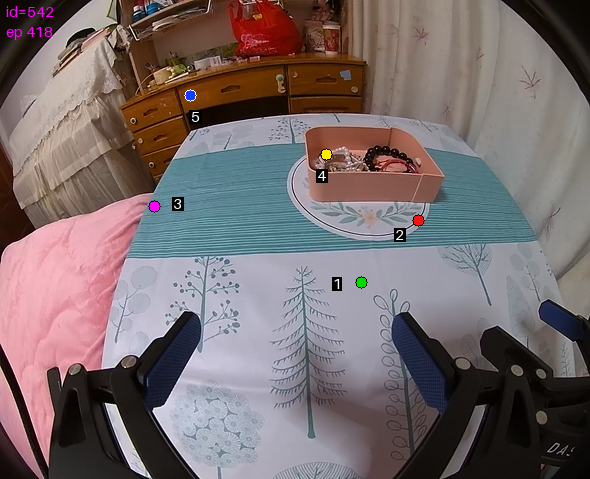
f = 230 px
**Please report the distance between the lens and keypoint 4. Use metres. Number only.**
0.300

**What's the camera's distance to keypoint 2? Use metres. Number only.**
0.254

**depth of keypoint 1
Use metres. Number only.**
0.215

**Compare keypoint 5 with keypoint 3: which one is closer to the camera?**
keypoint 3

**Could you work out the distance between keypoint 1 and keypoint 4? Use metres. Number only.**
0.189

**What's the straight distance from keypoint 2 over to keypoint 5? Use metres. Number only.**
1.029

